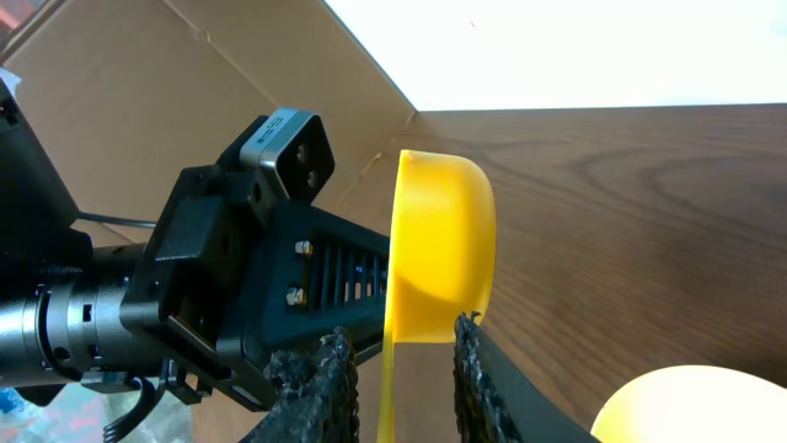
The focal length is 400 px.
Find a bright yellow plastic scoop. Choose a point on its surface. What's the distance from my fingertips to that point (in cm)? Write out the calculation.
Where the fingertips would meet: at (388, 366), depth ≈ 9.5 cm
Bright yellow plastic scoop: at (440, 263), depth ≈ 10.9 cm
Ahead = object depth - fingertip depth = 10.9 - 9.5 = 1.4 cm
Right of the fingertips ≈ 1.4 cm
Down from the fingertips ≈ -2.3 cm
Total distance = √(ahead² + right² + down²) = √(1.4² + 1.4² + (-2.3)²) = 3.0 cm
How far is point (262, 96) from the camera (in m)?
0.800
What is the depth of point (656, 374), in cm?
23.2
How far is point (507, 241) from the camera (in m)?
0.498
